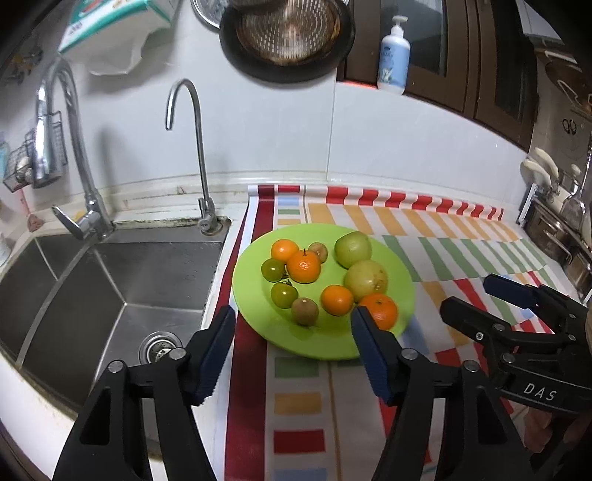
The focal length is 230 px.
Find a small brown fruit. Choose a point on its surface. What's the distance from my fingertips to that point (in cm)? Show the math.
Where the fingertips would meet: at (293, 310), depth ≈ 13.1 cm
Small brown fruit: at (305, 311), depth ≈ 21.6 cm
Ahead = object depth - fingertip depth = 21.6 - 13.1 = 8.5 cm
Right of the fingertips ≈ 1.1 cm
Down from the fingertips ≈ 2.4 cm
Distance = sqrt(ahead^2 + right^2 + down^2) = sqrt(8.5^2 + 1.1^2 + 2.4^2) = 8.9 cm
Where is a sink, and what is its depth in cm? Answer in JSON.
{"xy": [111, 281], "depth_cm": 41.5}
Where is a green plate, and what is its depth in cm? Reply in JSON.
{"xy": [255, 306], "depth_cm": 23.0}
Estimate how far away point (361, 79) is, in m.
0.367
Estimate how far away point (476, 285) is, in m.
0.279
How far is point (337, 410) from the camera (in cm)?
15.9
